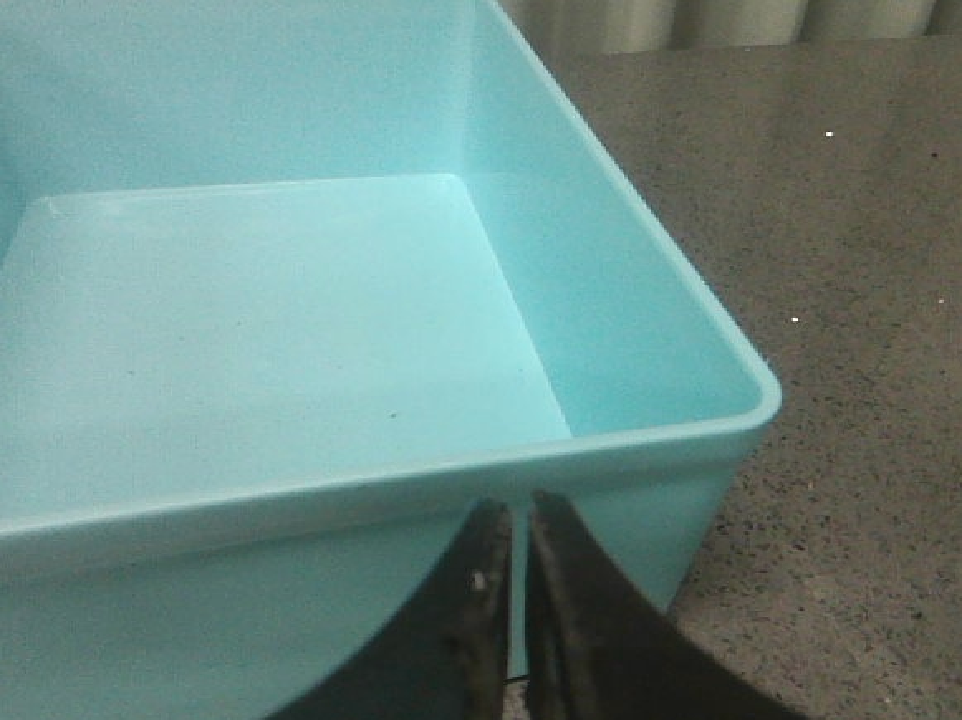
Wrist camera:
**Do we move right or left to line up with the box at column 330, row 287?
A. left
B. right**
A

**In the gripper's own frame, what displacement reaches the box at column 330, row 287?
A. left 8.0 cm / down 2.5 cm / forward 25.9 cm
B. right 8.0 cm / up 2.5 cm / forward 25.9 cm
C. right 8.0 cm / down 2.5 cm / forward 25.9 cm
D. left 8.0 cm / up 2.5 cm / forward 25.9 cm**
A

